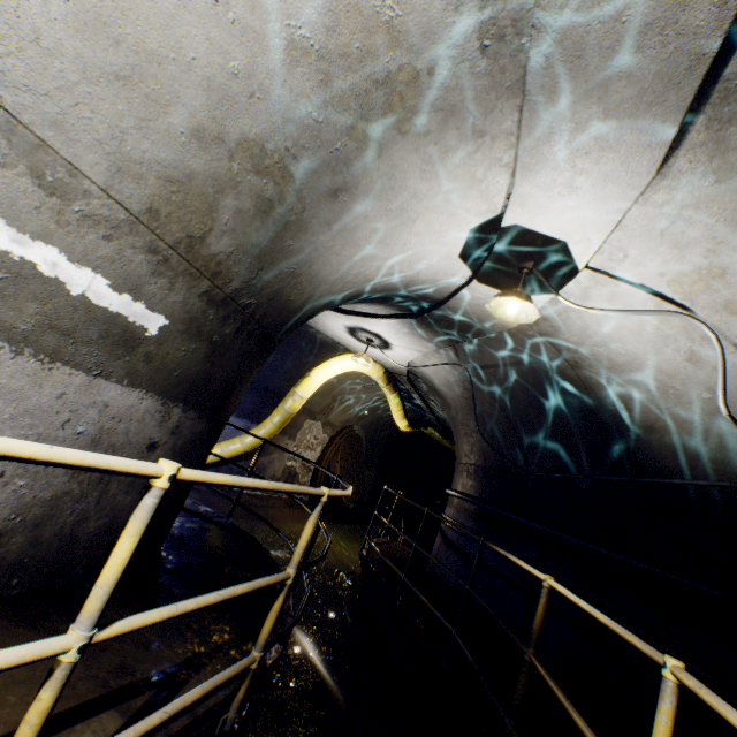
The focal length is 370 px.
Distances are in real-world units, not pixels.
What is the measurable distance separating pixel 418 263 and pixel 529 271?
3.60 feet

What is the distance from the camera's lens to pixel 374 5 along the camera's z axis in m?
1.87

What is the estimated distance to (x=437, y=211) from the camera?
3.18 metres

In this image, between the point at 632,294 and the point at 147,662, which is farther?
the point at 632,294

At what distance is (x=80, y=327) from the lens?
2076mm

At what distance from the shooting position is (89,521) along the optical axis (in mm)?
2482

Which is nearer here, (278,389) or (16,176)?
(16,176)

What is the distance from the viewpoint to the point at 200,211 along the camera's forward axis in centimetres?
234

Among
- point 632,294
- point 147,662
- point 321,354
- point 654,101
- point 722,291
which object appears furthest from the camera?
point 321,354

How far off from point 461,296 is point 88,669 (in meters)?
4.38

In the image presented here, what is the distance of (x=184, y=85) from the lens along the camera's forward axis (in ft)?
6.17

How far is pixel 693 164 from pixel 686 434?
92.5 inches

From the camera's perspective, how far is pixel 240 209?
250 cm

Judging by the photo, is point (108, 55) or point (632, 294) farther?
point (632, 294)

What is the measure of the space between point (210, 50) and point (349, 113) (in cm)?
83

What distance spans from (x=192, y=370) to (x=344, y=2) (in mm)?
2440

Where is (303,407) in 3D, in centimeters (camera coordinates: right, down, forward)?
(-179, 106, 1014)

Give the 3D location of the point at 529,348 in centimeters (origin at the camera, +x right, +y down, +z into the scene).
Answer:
(216, -27, 496)

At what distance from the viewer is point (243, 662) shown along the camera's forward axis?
1988mm

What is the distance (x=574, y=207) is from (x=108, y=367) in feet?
11.0

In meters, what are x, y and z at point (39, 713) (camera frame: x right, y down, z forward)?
(-0.89, 0.94, 1.00)

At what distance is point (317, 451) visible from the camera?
38.0 ft

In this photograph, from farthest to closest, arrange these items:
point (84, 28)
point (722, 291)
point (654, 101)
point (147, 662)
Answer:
point (722, 291), point (147, 662), point (654, 101), point (84, 28)
